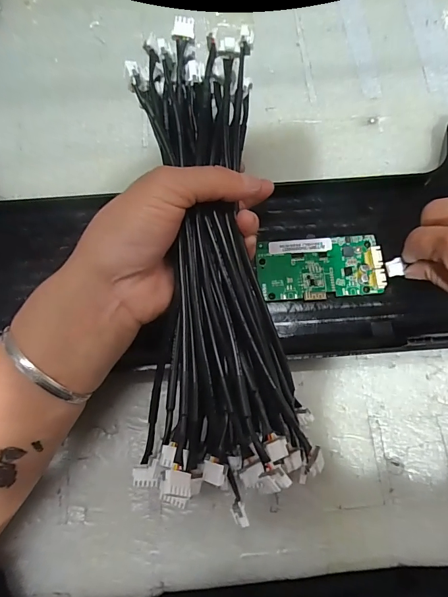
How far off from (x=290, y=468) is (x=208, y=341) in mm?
83

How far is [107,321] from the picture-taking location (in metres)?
0.184

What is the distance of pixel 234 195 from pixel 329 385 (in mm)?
158

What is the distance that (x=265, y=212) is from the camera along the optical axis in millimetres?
294

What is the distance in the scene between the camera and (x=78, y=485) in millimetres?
256

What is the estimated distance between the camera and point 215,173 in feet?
0.632

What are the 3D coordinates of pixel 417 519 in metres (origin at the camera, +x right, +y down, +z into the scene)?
(0.129, 0.147, 0.247)

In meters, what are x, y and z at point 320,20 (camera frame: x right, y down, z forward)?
(0.095, -0.274, 0.366)

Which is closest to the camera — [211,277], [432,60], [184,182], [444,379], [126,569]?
[184,182]

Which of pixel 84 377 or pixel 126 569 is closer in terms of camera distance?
pixel 84 377

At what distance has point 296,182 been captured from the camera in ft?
1.024

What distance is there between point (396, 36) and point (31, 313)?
406 millimetres

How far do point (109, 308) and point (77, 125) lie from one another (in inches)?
9.29

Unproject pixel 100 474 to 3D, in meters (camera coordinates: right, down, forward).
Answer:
(-0.086, 0.122, 0.257)

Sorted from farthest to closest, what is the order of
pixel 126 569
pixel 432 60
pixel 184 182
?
pixel 432 60 → pixel 126 569 → pixel 184 182

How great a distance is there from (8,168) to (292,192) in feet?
0.795

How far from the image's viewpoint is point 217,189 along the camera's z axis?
0.194 m

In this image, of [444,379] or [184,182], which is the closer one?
[184,182]

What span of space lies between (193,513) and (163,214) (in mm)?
198

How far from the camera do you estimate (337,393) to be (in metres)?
0.271

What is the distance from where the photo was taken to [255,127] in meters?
0.327

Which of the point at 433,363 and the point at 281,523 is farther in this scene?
the point at 433,363

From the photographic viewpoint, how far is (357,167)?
32.1cm
